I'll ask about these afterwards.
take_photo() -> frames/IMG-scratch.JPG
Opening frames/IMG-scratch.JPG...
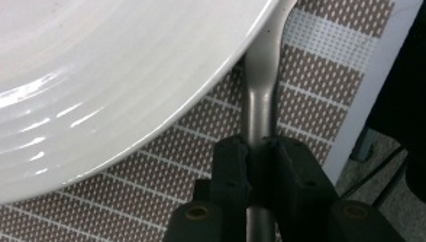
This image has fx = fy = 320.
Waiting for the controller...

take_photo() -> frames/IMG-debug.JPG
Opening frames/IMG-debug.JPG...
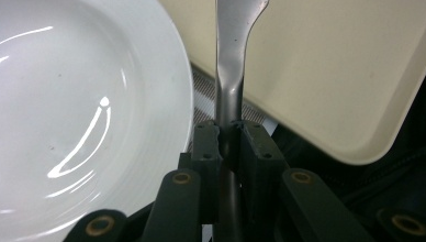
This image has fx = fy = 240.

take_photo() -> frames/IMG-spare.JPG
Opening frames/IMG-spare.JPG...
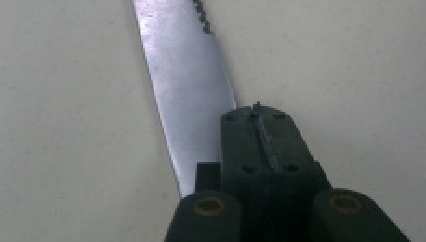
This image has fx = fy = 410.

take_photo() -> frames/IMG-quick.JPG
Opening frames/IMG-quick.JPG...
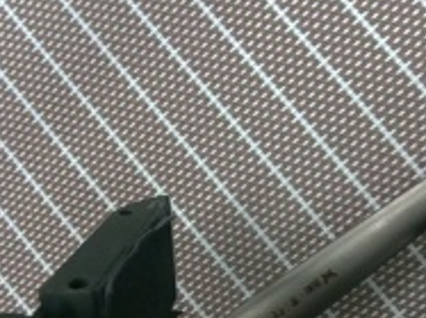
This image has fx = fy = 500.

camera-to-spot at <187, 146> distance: 12.9 cm.
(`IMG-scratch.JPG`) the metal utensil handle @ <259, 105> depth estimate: 9.0 cm.
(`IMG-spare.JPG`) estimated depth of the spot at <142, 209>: 11.5 cm.
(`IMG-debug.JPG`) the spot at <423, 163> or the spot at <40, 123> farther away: The spot at <423, 163>.
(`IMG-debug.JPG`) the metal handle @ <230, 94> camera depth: 11.0 cm.
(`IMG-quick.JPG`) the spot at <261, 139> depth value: 12.3 cm.
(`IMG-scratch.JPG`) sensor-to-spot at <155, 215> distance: 11.6 cm.
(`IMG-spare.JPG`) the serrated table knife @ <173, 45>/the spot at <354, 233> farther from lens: The serrated table knife @ <173, 45>.
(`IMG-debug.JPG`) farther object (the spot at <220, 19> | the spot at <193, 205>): The spot at <220, 19>.
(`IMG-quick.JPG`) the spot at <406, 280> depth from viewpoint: 11.1 cm.
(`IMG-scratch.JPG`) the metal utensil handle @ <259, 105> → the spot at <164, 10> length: 3.5 cm.
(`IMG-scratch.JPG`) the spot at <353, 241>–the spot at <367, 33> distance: 7.0 cm.
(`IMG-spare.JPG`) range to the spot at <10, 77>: 12.1 cm.
